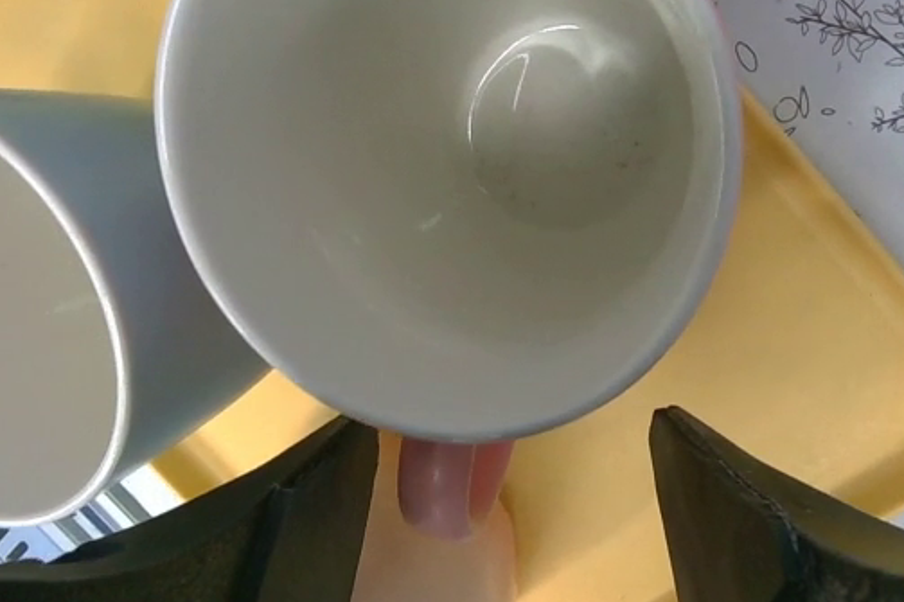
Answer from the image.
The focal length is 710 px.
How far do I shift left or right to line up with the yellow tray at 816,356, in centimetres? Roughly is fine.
The side-to-side move that centers the gripper on the yellow tray at 816,356 is 8 centimetres right.
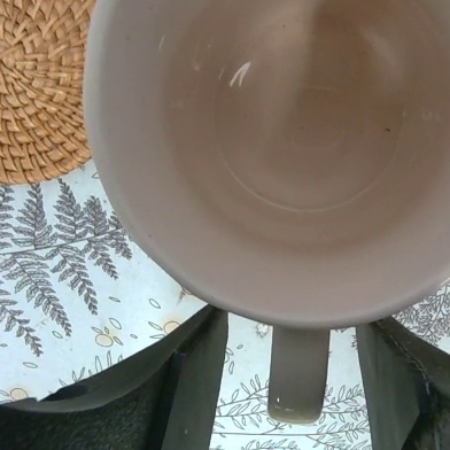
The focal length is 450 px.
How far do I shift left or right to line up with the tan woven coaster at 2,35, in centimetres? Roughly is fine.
The side-to-side move that centers the gripper on the tan woven coaster at 2,35 is 11 centimetres left.
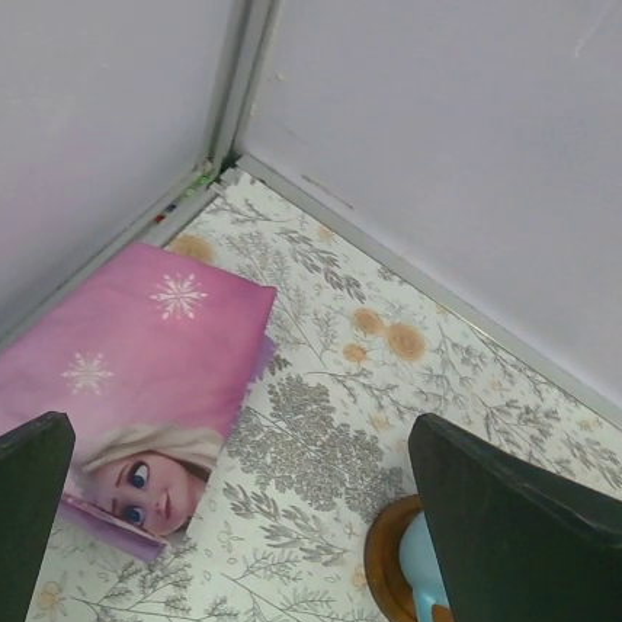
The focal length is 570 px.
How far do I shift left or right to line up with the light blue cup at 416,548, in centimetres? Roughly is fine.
The side-to-side move that centers the gripper on the light blue cup at 416,548 is 12 centimetres right.
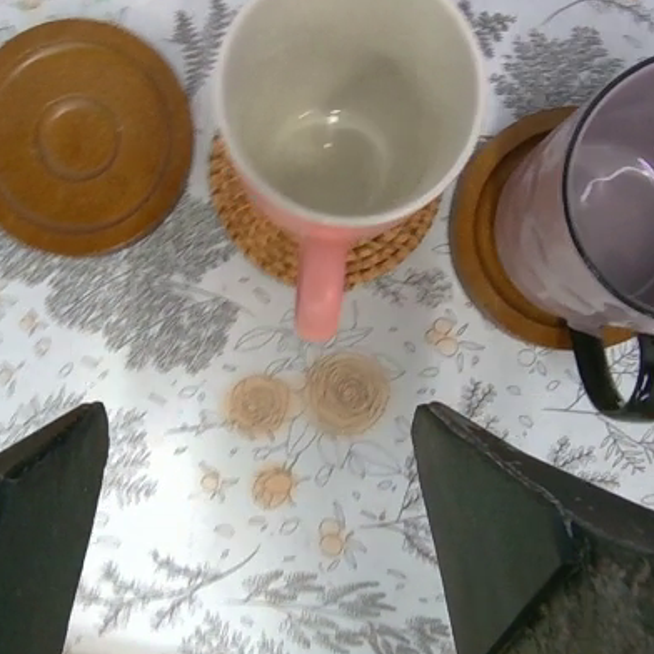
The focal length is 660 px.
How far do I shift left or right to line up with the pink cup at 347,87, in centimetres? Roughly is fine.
The side-to-side move that centers the gripper on the pink cup at 347,87 is 4 centimetres right.
